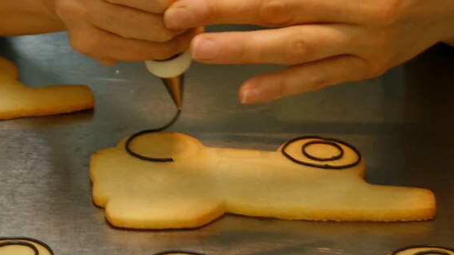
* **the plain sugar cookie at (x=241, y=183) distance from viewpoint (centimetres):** 54.8
